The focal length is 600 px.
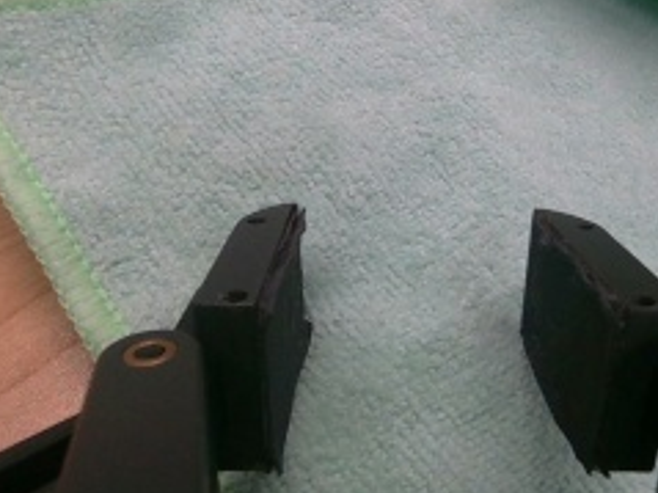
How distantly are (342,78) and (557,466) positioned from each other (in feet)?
0.289

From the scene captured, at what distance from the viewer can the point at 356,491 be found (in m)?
0.086

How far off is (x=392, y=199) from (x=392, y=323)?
0.025m

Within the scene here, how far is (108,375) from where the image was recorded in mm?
68

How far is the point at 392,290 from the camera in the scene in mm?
103

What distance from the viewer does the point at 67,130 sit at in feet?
0.367

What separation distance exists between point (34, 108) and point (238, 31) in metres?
0.045

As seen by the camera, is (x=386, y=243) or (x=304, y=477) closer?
(x=304, y=477)

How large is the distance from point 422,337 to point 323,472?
27 millimetres

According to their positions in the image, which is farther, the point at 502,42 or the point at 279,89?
the point at 502,42

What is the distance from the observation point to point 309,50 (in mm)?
134

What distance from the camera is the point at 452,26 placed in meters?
0.146

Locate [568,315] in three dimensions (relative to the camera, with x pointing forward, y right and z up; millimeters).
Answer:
(81, 34, -10)

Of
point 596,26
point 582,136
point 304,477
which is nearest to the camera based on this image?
point 304,477

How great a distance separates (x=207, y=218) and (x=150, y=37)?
0.150 ft

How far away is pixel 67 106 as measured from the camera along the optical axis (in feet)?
0.374

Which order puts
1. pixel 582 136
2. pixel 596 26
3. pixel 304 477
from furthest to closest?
1. pixel 596 26
2. pixel 582 136
3. pixel 304 477

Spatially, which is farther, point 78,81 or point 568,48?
point 568,48

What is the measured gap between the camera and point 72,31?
0.122 metres

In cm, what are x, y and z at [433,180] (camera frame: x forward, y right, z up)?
(11.7, 2.1, 1.3)

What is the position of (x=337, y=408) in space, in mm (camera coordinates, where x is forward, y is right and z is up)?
(92, 1, -25)

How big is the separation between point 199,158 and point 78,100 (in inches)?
0.98

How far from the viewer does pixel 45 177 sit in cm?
10.7
